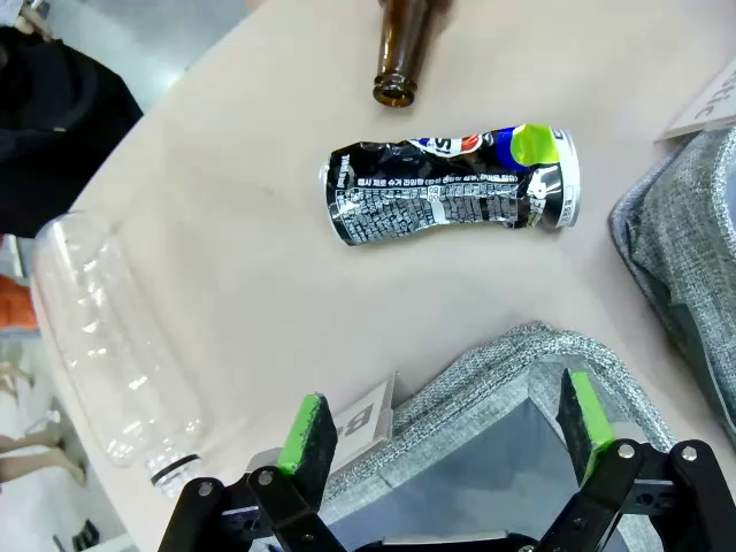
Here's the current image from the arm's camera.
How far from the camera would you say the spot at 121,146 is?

About 34.6 cm from the camera.

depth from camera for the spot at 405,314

Its depth is about 25.2 cm.

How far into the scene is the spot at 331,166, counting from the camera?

Maybe 22.0 cm.

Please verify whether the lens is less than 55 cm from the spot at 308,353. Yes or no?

yes

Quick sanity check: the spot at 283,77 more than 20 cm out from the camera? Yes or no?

yes

